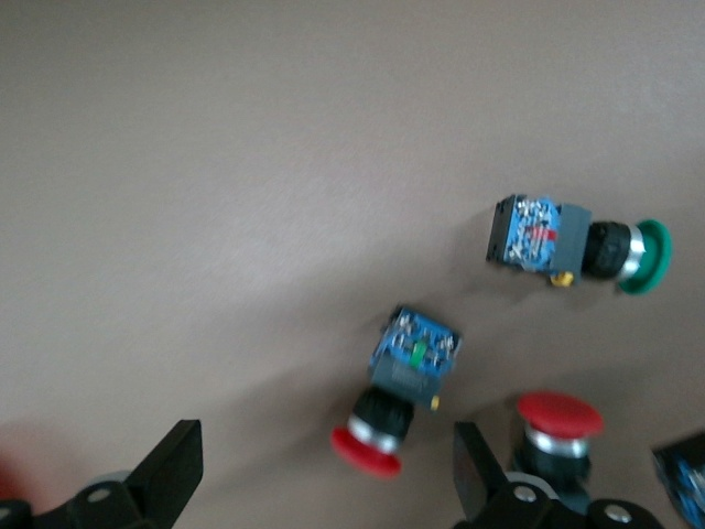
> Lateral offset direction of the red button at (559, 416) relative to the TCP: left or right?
Right
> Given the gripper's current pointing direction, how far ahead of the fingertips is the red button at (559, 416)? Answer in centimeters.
About 4.7 centimeters
